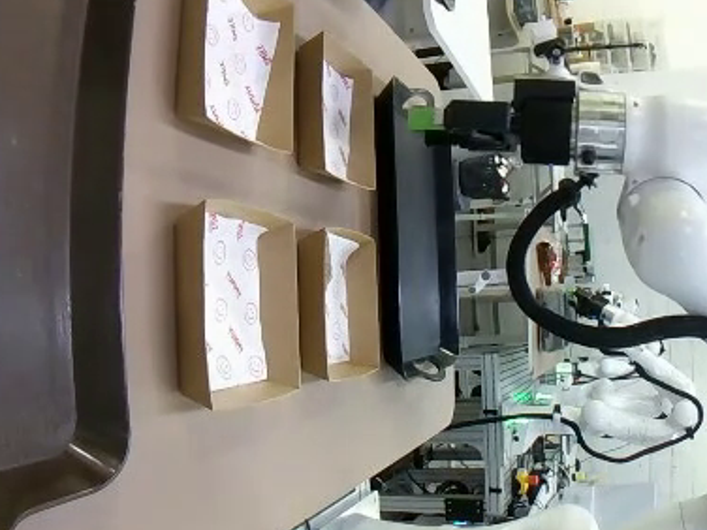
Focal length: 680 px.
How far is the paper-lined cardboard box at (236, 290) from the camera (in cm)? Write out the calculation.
Actual span: about 15.8 cm
Endpoints: (233, 203), (240, 406)
Apparent span = sqrt((240 - 233)^2 + (406 - 203)^2) = 203 px
Distance from the camera = focal length * actual span / apparent span = 680 * 15.8 / 203 = 52.9 cm
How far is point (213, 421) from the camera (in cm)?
48.2
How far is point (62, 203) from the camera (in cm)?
33.0
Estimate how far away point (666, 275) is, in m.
0.620
